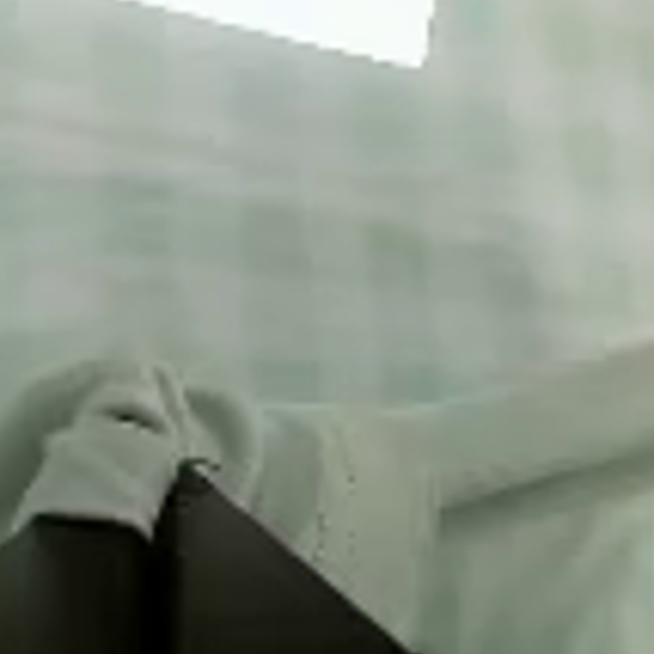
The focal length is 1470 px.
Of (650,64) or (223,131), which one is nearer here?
(223,131)

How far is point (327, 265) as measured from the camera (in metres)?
0.724

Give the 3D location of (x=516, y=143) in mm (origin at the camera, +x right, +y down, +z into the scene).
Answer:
(105, -102, 831)

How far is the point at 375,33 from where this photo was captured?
791 mm

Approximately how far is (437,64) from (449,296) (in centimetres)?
13.6

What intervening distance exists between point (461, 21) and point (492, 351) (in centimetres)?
19.5

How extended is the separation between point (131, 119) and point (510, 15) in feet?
0.923

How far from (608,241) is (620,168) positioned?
5.3 centimetres

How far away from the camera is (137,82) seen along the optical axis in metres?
0.687

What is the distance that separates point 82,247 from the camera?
0.642m

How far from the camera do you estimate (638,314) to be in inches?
33.47

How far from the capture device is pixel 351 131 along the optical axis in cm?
76.0

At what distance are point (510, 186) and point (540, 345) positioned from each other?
0.297ft

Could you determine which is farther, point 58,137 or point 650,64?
point 650,64

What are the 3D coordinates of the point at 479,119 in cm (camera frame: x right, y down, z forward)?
(8.4, -11.5, 81.9)

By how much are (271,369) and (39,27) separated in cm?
19.1

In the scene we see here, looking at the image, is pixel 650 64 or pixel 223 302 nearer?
pixel 223 302

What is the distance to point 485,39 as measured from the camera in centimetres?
84.3

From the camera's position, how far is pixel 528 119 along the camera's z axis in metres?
0.844

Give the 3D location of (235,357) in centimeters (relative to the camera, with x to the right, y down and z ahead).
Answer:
(-4.2, 1.4, 67.4)

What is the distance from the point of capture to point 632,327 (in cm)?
84.3
